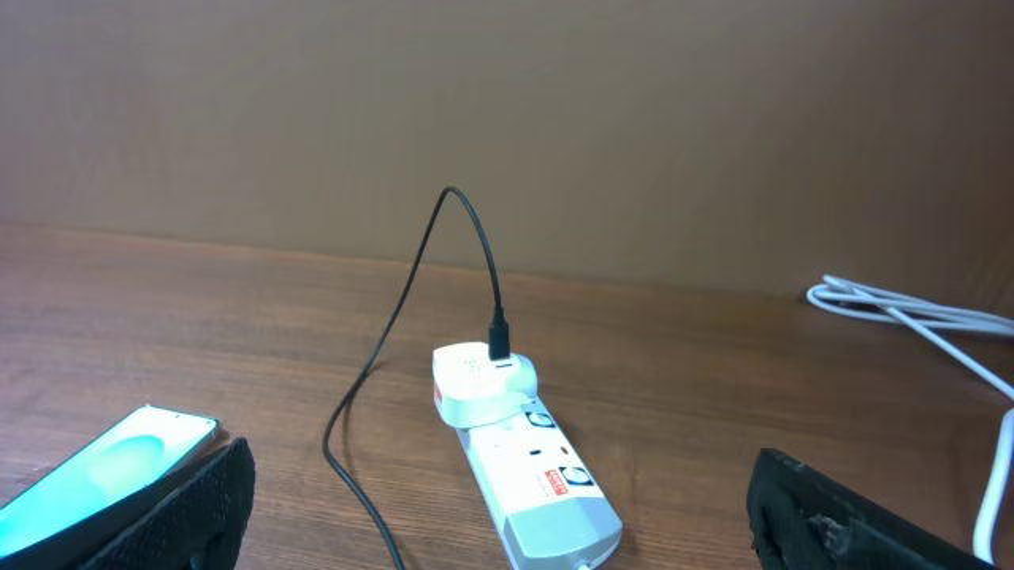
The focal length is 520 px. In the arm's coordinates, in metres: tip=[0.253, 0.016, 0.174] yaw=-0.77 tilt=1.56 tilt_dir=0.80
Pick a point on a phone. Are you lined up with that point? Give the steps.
Phone: pixel (156, 437)
Going straight down, the gripper lands: below the image
Error right in the image ~ -0.222 m
Error up in the image ~ 0.194 m
Image right, in the arm's axes = (cos(yaw), sin(yaw)) = (cos(-0.77), sin(-0.77)) = (0.718, -0.696)
Image up, in the arm's axes = (-sin(yaw), cos(yaw)) = (0.696, 0.718)
Move = error right * image right + error up * image up = -0.222 * (0.718, -0.696) + 0.194 * (0.696, 0.718) = (-0.024, 0.294) m
New position = tip + move = (0.253, 0.016) + (-0.024, 0.294) = (0.229, 0.310) m
Length of the move = sqrt((-0.024)**2 + 0.294**2) = 0.295 m
Lined up (within 0.02 m)? 0.295 >= 0.02, so no
